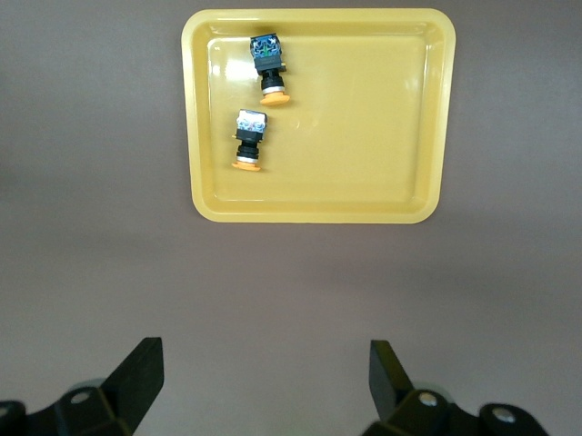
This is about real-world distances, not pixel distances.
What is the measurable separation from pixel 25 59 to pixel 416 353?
707 millimetres

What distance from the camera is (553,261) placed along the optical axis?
0.515m

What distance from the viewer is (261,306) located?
547 millimetres

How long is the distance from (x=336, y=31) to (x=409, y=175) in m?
0.213

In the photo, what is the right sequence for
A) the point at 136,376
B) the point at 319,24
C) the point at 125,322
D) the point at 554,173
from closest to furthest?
the point at 136,376 < the point at 319,24 < the point at 554,173 < the point at 125,322

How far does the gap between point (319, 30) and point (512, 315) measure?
0.503 meters

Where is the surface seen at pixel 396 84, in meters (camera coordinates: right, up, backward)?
(0.135, 0.178, -0.461)

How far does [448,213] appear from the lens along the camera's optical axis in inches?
19.74

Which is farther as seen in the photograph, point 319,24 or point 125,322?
point 125,322

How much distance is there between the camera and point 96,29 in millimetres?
454

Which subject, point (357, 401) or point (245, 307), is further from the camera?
point (357, 401)

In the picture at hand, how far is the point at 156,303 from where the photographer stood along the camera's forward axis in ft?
1.810

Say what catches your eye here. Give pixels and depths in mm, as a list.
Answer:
- tray (364, 118): 473 mm

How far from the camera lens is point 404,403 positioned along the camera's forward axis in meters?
0.104

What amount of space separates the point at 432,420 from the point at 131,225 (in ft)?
1.676

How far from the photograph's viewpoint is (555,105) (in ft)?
1.514

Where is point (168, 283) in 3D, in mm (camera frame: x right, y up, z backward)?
(-193, -100, -543)

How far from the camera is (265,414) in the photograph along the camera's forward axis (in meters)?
0.597
